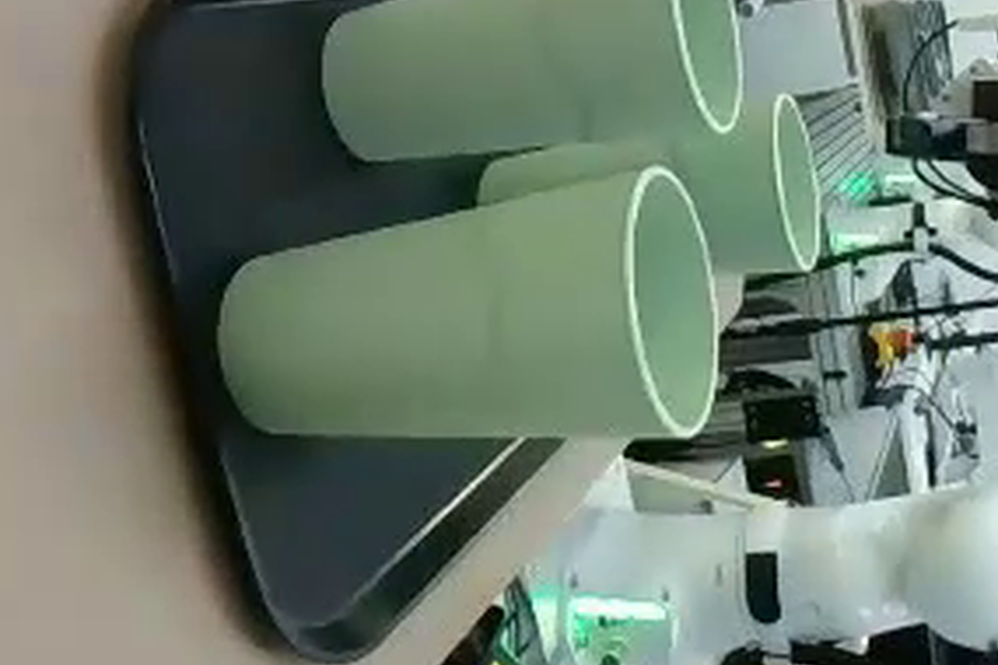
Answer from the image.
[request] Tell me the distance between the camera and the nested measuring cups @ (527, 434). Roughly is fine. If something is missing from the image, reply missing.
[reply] missing
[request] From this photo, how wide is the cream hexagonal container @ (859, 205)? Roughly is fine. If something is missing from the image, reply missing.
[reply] missing
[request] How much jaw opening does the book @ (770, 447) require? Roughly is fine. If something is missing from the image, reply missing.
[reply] missing
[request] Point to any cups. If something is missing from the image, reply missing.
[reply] (481, 306)
